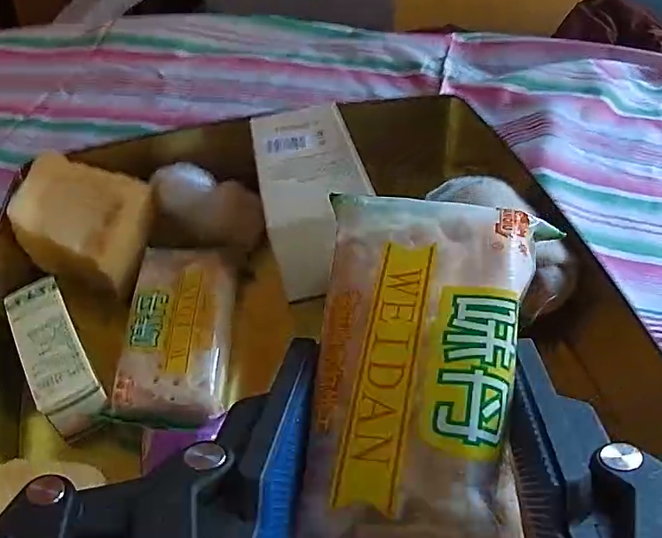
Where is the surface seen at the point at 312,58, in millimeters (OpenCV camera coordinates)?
(-19, -184, 455)

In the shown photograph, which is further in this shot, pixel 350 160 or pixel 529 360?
pixel 350 160

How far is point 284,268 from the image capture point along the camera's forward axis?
0.253m

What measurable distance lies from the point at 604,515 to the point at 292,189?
20.8 centimetres

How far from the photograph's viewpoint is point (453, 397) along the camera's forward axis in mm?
94

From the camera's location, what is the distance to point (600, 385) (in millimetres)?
227

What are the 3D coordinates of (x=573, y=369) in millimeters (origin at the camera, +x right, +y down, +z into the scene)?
(114, 51, 240)

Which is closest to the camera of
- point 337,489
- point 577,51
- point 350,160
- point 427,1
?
point 337,489

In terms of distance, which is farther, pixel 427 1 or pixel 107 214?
pixel 427 1

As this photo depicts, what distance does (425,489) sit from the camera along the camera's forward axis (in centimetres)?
8.7

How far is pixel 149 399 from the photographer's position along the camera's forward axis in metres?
0.220

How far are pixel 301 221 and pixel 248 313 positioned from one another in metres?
0.063

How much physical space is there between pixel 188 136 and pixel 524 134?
23.7 centimetres

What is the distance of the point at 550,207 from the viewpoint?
24.4cm

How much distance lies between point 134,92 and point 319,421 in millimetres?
402

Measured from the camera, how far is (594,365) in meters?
0.230

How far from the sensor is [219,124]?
0.300 m
